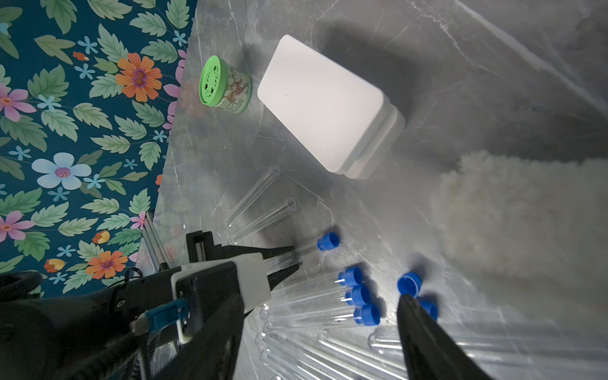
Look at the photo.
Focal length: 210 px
**Question:** What distance along the pointing axis separates the jaws from the green-lidded jar? Use a full sentence.
**Answer:** Along where the gripper points, the separation between its tips and the green-lidded jar is 26.8 cm.

**Question:** Up or down, and how much, to bring the fingers in line with the white rounded-corner plastic box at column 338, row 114 in the wrist camera picture? Use a full sentence.
**Answer:** According to the wrist camera, the white rounded-corner plastic box sits relative to the claw's center line at 6.0 cm up.

**Question:** So is the green-lidded jar left of the fingers, or right of them? Use a full sentence.
**Answer:** In the photo, the green-lidded jar is found to the left of the gripper.

**Question:** Should the arm shift up or down, in the image from its camera, to be aimed at the green-lidded jar? Use a full sentence.
**Answer:** In the wrist camera frame, the gripper points at the green-lidded jar by going up.

**Question:** how far away is the white rounded-corner plastic box from the camera in this shot
Use a full sentence.
**Answer:** Relative to the camera, the white rounded-corner plastic box sits at a depth of 16.5 cm.

**Question:** How far is the bare open-mouthed tube at column 273, row 172 beyond where the jaws currently end, along the gripper axis? Use a full sentence.
**Answer:** Along where the gripper points, the separation between its tips and the bare open-mouthed tube at column 273, row 172 is 20.5 cm.

